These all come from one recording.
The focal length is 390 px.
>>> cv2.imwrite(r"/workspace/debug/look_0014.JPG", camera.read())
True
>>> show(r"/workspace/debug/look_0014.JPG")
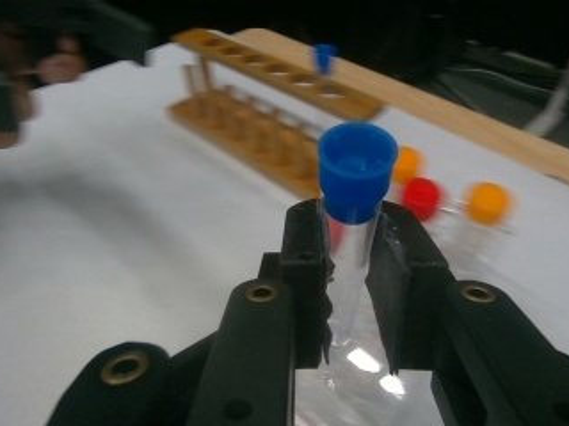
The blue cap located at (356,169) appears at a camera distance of 0.068 meters.
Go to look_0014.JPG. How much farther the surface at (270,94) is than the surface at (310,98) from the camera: 0.165 meters.
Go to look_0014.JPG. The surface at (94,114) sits 0.465 meters from the camera.
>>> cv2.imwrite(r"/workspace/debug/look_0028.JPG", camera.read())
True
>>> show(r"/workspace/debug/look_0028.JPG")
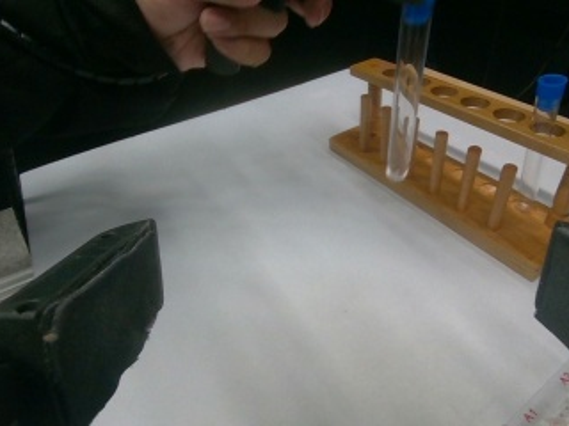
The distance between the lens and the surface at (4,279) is 1.287 meters.
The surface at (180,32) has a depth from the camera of 0.246 meters.
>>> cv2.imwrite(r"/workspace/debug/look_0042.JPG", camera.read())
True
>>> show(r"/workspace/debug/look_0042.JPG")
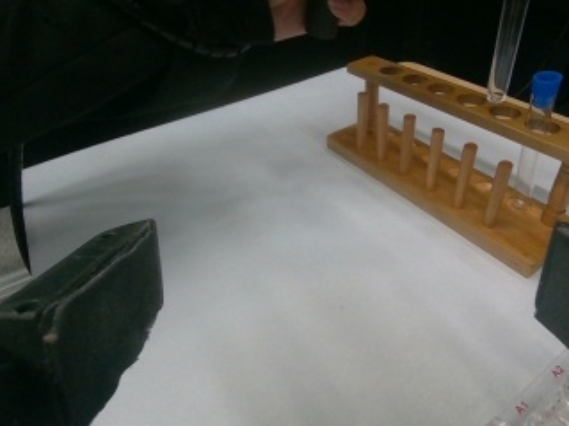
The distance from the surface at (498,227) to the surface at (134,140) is 0.414 meters.
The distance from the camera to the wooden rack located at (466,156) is 0.276 meters.
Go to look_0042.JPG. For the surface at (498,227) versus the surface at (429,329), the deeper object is the surface at (498,227).
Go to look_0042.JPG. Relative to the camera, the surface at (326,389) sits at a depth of 0.224 meters.
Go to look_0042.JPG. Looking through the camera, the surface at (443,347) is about 0.235 meters away.
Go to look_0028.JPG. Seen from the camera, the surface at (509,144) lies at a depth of 0.398 meters.
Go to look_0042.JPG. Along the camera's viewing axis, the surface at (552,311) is 0.079 meters out.
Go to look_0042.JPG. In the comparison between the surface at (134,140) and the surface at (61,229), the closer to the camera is the surface at (61,229).
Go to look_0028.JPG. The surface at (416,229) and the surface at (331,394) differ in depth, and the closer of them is the surface at (331,394).
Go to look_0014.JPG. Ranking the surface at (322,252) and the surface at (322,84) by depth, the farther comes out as the surface at (322,84).
